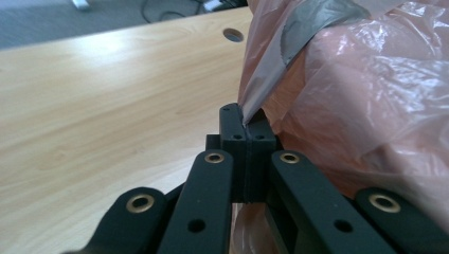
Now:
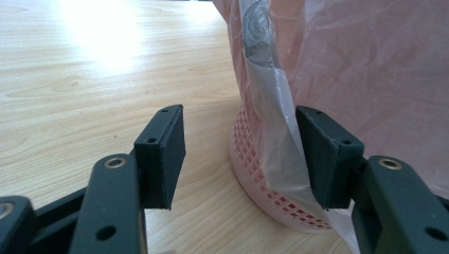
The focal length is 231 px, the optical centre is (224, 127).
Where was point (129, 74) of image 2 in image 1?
[115, 133]
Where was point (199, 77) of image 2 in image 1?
[187, 121]
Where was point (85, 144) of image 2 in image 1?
[78, 228]
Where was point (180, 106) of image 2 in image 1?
on the gripper
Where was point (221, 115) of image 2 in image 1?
hidden
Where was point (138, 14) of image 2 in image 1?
[118, 50]
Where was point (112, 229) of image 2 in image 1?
on the gripper
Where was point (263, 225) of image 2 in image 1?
out of view
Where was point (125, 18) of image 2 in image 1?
[105, 59]
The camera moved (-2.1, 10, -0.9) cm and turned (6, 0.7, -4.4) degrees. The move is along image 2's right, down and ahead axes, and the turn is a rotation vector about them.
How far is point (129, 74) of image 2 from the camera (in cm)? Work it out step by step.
In image 1: (115, 133)
Lens distortion: small
With the camera's turn undone = (115, 133) rotated by (-6, -0.7, 4.4) degrees = (110, 149)
Shift in y = 149 − 74 = 75 px
Pixels from centre = 149 − 127 = 22 px
Depth = (focal length × move down − pixels from centre × move ahead) ÷ shift = (231 × 10 − 22 × (-0.9)) ÷ 75 = (2310 − (-19.8)) ÷ 75 = 2329.8 ÷ 75 = 31.1 cm
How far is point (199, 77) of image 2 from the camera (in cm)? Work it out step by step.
In image 1: (187, 121)
Lens distortion: small
With the camera's turn undone = (187, 121) rotated by (-6, -0.7, 4.4) degrees = (184, 142)
Shift in y = 142 − 77 = 65 px
Pixels from centre = 142 − 127 = 15 px
Depth = (focal length × move down − pixels from centre × move ahead) ÷ shift = (231 × 10 − 15 × (-0.9)) ÷ 65 = (2310 − (-13.5)) ÷ 65 = 2323.5 ÷ 65 = 35.7 cm
